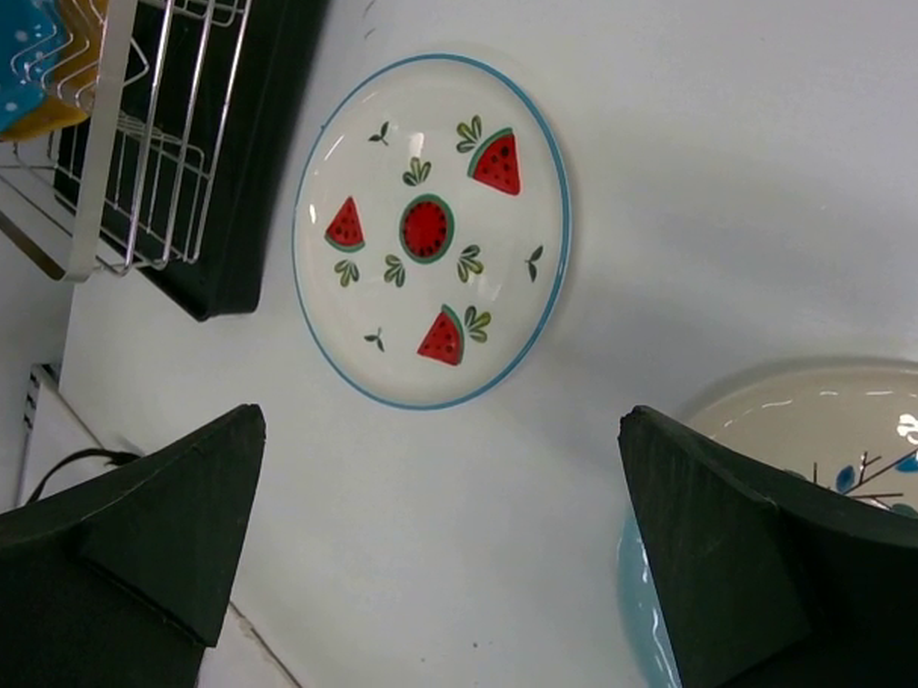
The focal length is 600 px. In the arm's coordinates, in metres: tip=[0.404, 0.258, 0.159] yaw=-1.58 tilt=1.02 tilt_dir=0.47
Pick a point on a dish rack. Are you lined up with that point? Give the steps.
Dish rack: at (103, 195)
Where the gripper would land if it went straight down: (654, 376)
Gap right in the picture ≈ -0.269 m
Gap up in the picture ≈ 0.102 m
Picture right, in the arm's axes = (cos(yaw), sin(yaw)) = (cos(-1.58), sin(-1.58)) = (-0.009, -1.000)
Picture up, in the arm's axes = (-sin(yaw), cos(yaw)) = (1.000, -0.009)
Move = gap right × picture right + gap up × picture up = -0.269 × (-0.009, -1.000) + 0.102 × (1.000, -0.009) = (0.104, 0.268) m
New position = tip + move = (0.404, 0.258) + (0.104, 0.268) = (0.508, 0.526) m
Distance to move = √(0.104² + 0.268²) = 0.287 m
Lined up (within 0.02 m)? 0.287 ≥ 0.02, so no
